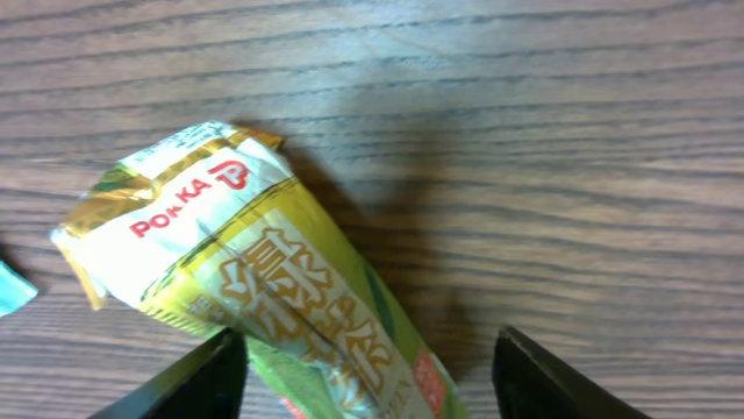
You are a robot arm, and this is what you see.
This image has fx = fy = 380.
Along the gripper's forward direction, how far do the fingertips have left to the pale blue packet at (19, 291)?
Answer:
Looking down the gripper's axis, the fingertips are behind the pale blue packet at (19, 291) by 4.3 cm.
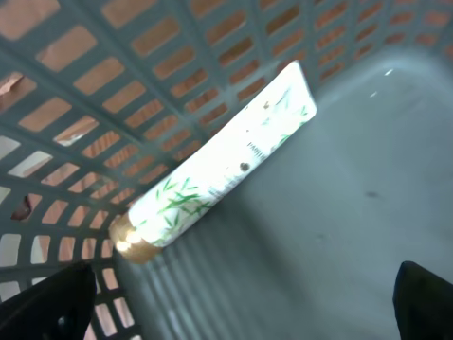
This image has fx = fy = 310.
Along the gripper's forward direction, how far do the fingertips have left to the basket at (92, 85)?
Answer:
Looking down the gripper's axis, the fingertips are behind the basket at (92, 85) by 9.5 cm.
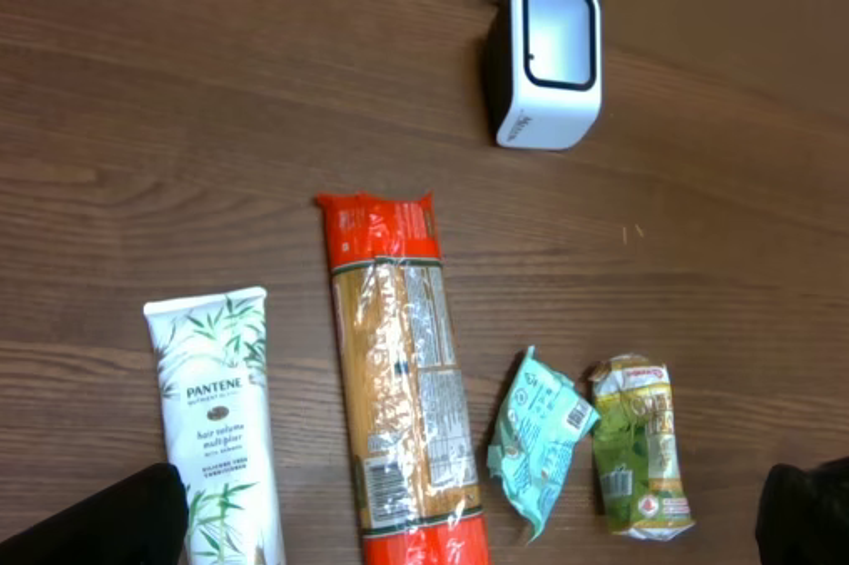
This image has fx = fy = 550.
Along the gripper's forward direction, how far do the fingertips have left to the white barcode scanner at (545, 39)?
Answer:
Looking down the gripper's axis, the fingertips are behind the white barcode scanner at (545, 39) by 43.3 cm.
